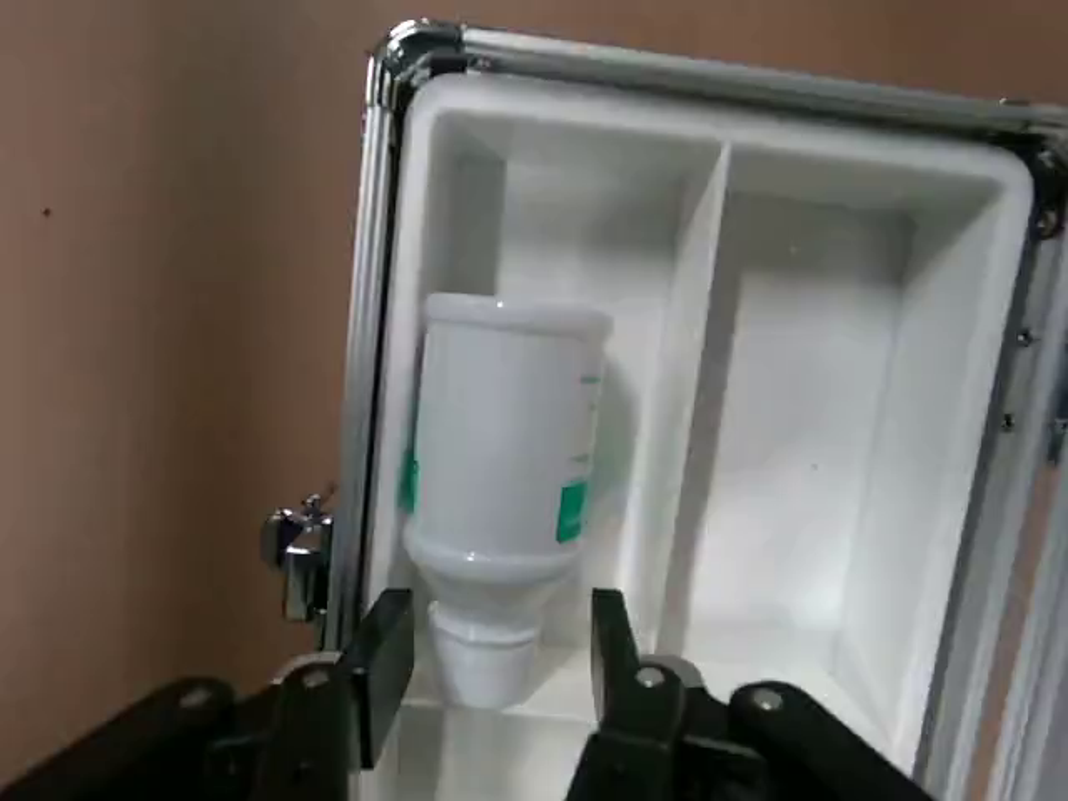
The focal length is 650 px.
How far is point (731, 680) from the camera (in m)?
0.19
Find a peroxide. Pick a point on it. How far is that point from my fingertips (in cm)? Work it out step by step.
Where the fingertips would meet: pixel (502, 619), depth ≈ 15.6 cm
Peroxide: pixel (499, 461), depth ≈ 14.3 cm
Ahead = object depth − fingertip depth = 14.3 − 15.6 = -1.3 cm
Right of the fingertips ≈ 0.0 cm
Down from the fingertips ≈ -3.9 cm
Distance = √(ahead² + right² + down²) = √((-1.3)² + 0.0² + (-3.9)²) = 4.1 cm
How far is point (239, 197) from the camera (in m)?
0.25
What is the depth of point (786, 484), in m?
0.19
